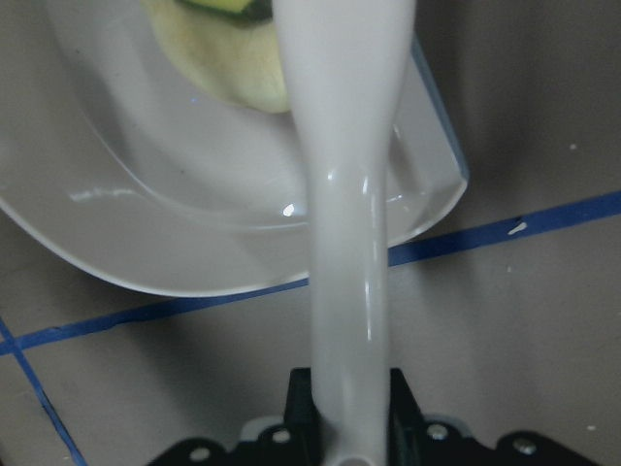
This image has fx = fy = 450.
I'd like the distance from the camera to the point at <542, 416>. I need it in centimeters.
22.6 cm.
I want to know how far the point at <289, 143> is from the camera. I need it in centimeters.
20.7 cm.
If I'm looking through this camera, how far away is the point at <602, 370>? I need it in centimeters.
20.9 cm.
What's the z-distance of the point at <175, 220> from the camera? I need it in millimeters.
232 mm.
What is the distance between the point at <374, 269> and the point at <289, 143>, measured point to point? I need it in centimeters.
10.2 cm.
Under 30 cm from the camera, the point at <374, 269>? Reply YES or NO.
YES.
